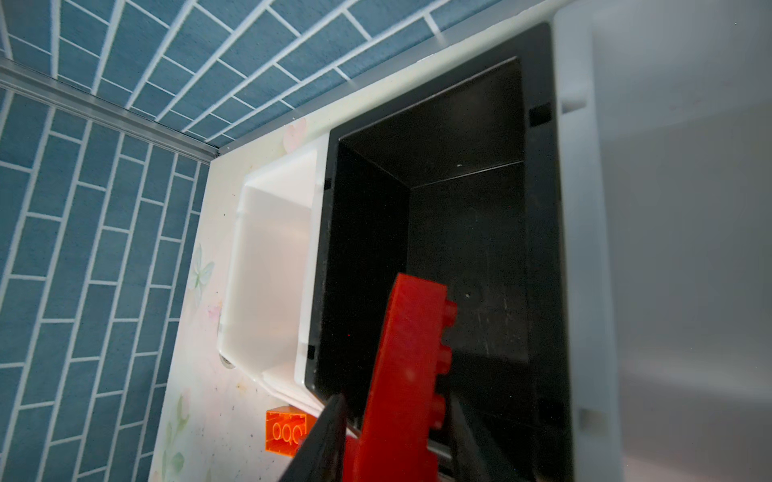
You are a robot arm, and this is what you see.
Based on this wrist cam shot, is the black bin near x=459, y=124 left of where the TCP is now?
No.
Robot, is the red brick near x=409, y=355 under 50 millimetres from your finger tips?
Yes.
Would you say the end effector should go up or down, in its camera view, to point directly at the black bin near x=459, y=124?
up
how far forward must the claw go to be level with the black bin near x=459, y=124
Use millimetres. Number only.
93
